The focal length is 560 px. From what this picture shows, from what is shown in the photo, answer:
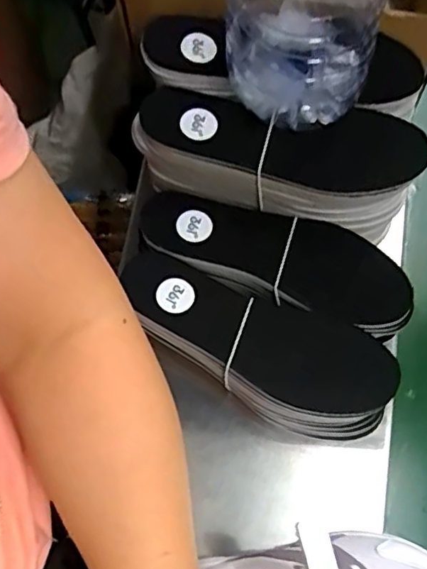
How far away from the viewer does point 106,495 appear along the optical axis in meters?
0.24

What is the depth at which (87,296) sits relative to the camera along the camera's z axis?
0.26 metres

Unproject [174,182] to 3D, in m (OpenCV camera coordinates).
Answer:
(-0.027, -0.074, 0.484)

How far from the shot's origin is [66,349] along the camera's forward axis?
0.25m

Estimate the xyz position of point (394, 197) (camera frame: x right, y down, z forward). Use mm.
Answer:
(139, -61, 439)

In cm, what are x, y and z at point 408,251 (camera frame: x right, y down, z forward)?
(18.9, -2.7, 54.4)

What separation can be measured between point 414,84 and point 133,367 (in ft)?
1.08

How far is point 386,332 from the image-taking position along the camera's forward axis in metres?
0.41

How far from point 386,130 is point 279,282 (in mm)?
138

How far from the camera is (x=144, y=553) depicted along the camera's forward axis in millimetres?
236

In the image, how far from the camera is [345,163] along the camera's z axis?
434 millimetres

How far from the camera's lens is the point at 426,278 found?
1.710 feet

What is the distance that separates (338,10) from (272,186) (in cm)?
13.1

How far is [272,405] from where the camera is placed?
1.289ft

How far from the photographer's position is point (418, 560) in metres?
0.34
